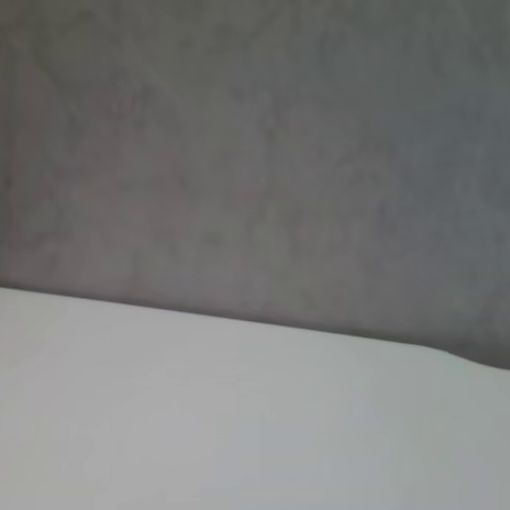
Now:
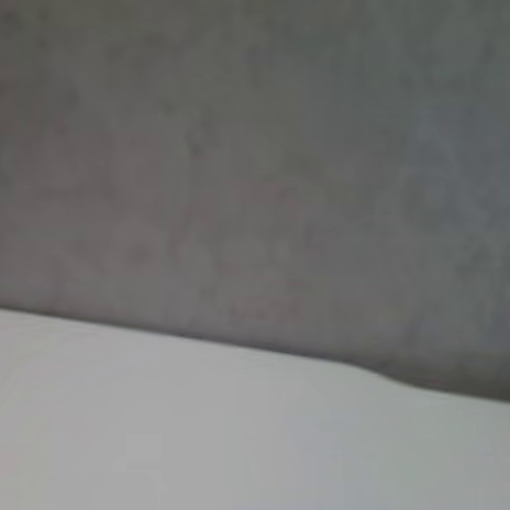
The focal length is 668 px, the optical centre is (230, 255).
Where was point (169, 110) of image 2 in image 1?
[241, 99]
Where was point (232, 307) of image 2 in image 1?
[306, 291]
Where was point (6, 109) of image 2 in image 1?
[84, 105]
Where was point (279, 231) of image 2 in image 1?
[352, 215]
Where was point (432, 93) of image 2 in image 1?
[507, 70]
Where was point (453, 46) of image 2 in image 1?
out of view
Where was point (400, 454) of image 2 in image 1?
[485, 433]
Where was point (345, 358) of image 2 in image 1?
[421, 341]
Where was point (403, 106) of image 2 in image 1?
[477, 84]
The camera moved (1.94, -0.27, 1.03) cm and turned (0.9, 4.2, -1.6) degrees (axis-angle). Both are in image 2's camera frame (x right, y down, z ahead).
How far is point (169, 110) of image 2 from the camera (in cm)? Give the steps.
Match in image 1: (241, 99)
Lens distortion: small
Without the rotation = (241, 99) rotated by (-0.9, -4.2, 1.6) degrees = (196, 110)
Disparity in x = 196 - 169 = 27 px
Pixels from centre = 196 - 230 = -34 px
Depth = (focal length * move right - pixels from centre * move ahead) / disparity = (668 * 1.94 - (-34) * 1.03) / 27 = (1295.92 - (-35.02)) / 27 = 1330.94 / 27 = 49.3 cm
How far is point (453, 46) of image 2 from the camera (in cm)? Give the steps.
Match in image 1: out of view, so can't triangulate
Depth ~ 49.6 cm
